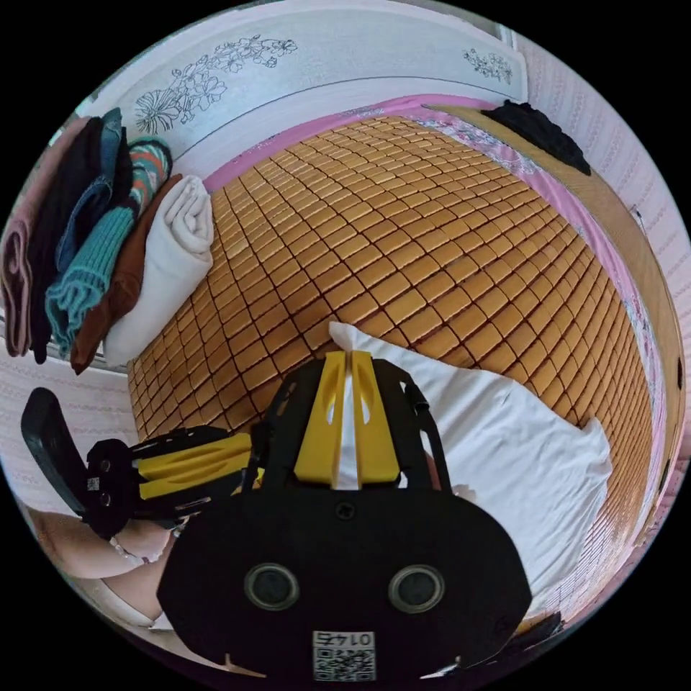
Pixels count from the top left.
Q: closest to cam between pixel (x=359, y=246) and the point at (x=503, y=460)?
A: The point at (x=503, y=460).
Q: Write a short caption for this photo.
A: A black and yellow gripper works with clothes on a bed covered by a tan tiled mat.
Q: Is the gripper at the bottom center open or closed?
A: The gripper's yellow jaws look closed.
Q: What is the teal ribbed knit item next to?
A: It is next to other folded or rolled clothes, including a brown one.
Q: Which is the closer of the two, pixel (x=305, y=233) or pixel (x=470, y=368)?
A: Pixel (x=470, y=368).
